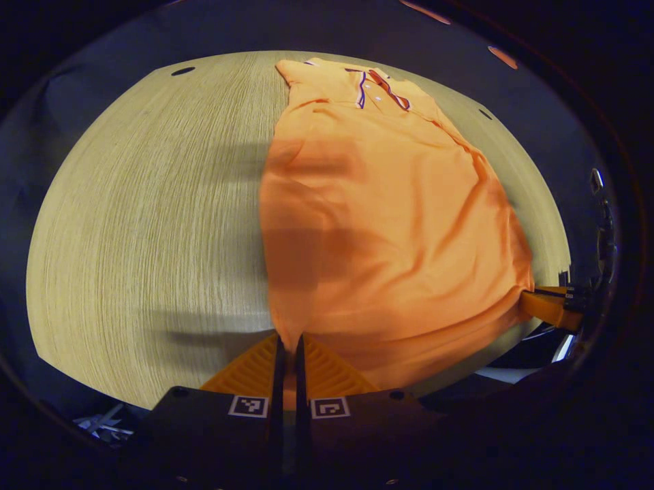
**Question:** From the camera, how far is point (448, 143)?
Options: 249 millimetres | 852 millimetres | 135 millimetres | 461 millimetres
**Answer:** 249 millimetres

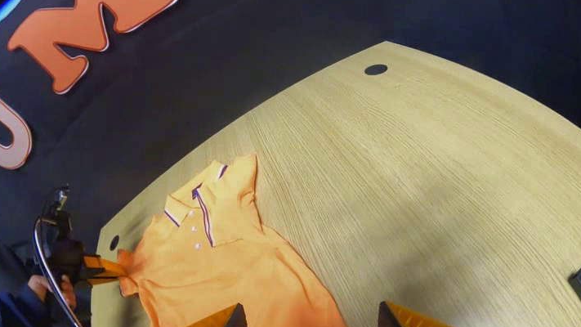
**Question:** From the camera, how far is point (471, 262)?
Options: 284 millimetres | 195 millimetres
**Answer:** 195 millimetres

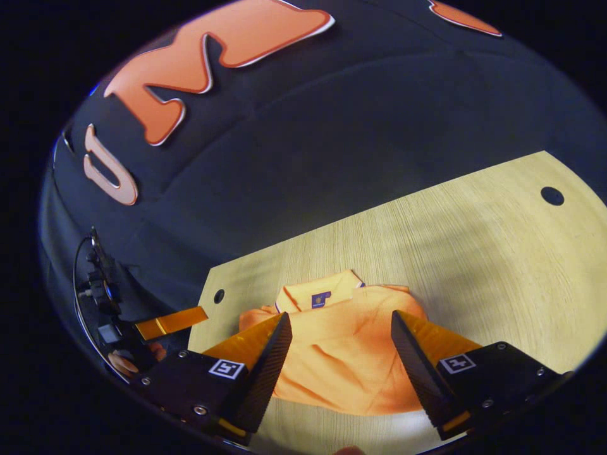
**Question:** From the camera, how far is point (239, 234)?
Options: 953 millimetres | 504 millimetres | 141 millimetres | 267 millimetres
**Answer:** 504 millimetres

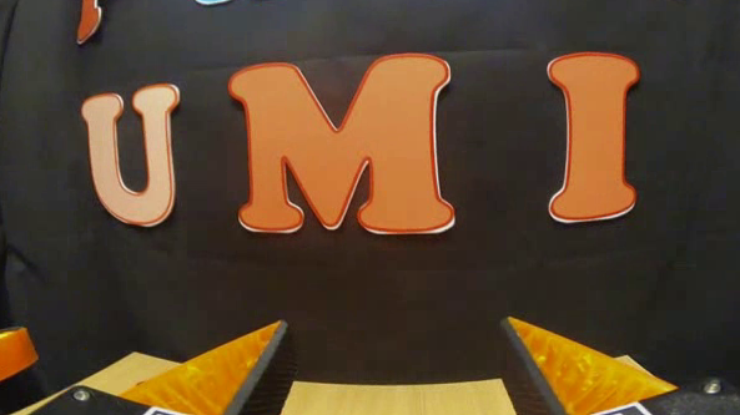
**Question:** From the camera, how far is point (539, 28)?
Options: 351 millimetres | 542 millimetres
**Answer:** 542 millimetres

